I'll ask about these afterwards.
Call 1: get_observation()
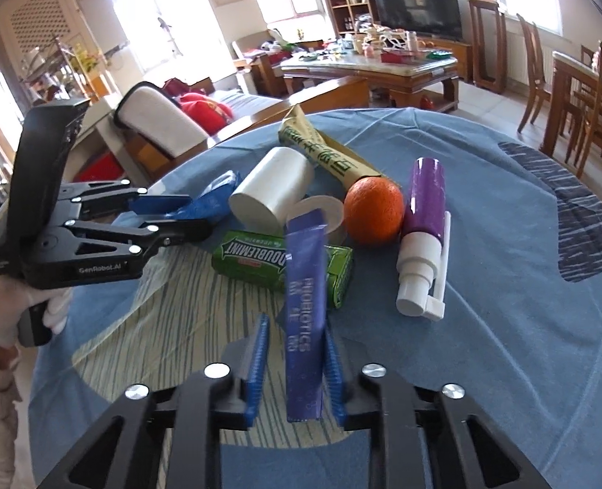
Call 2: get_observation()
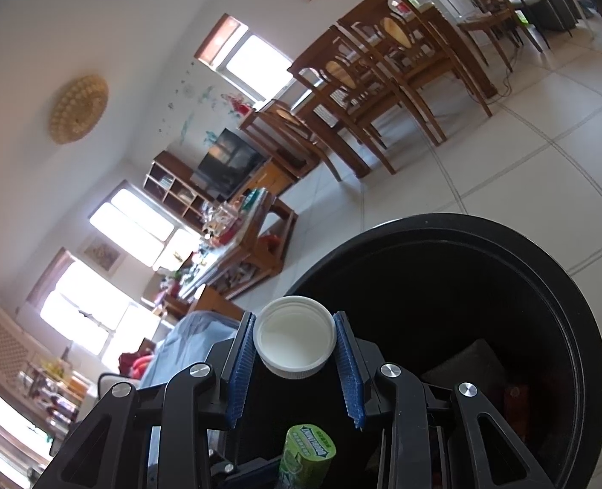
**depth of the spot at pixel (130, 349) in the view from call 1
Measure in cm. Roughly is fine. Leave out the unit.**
14

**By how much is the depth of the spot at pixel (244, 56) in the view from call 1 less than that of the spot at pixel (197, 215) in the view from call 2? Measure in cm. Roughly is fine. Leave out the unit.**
207

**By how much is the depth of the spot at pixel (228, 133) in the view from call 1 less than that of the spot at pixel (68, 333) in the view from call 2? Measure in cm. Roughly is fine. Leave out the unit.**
163

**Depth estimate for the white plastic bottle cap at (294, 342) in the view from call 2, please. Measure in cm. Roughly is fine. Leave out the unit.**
11

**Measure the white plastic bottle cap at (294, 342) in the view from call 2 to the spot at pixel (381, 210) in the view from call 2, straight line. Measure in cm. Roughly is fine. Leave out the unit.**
161

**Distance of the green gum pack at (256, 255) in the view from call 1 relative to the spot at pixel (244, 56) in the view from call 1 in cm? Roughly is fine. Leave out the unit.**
331

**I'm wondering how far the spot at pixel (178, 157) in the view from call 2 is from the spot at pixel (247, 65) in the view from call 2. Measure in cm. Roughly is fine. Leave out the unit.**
204

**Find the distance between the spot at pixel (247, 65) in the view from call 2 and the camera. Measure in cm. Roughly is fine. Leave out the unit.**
299

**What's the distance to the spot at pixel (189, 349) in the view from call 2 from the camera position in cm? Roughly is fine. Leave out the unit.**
42

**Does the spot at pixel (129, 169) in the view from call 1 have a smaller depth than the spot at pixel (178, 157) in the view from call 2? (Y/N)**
Y

